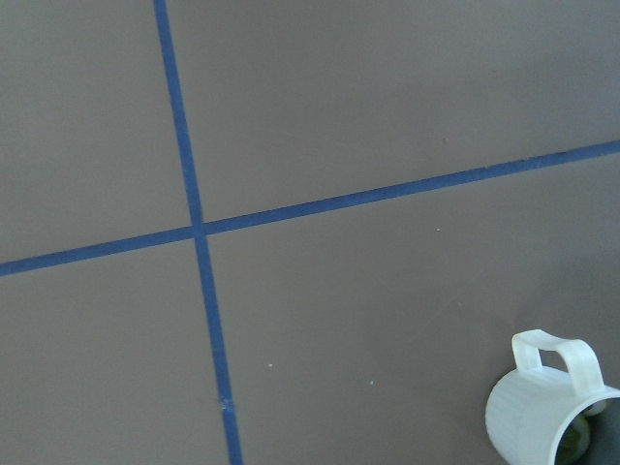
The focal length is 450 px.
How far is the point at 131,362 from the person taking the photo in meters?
0.346

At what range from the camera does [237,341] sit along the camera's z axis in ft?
1.144

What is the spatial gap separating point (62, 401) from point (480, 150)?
1.254 ft

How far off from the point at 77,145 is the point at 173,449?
0.248 meters

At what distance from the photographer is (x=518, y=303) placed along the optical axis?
0.357m

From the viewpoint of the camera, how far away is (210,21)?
1.217ft

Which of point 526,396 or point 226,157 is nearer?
point 526,396

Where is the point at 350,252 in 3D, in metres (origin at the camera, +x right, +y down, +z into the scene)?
(0.031, 0.014, 0.357)

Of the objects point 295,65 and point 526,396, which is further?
point 295,65

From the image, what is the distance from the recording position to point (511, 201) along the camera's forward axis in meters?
0.364

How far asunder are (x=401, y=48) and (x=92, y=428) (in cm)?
38.7

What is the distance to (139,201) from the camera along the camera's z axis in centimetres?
35.7

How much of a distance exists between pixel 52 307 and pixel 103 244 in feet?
0.201

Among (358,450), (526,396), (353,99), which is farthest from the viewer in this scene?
(353,99)

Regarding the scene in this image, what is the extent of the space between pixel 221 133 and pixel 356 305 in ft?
0.574

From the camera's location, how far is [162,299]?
0.350 metres

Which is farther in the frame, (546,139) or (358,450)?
(546,139)

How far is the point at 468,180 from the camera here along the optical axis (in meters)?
0.364

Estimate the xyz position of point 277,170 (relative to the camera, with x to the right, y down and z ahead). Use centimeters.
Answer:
(-2.6, -5.2, 36.1)

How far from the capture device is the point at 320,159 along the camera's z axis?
36.3cm

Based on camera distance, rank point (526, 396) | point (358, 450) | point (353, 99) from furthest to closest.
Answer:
1. point (353, 99)
2. point (358, 450)
3. point (526, 396)

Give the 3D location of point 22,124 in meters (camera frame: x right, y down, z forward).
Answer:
(-0.231, -0.089, 0.360)

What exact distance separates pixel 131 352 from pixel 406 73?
0.312m
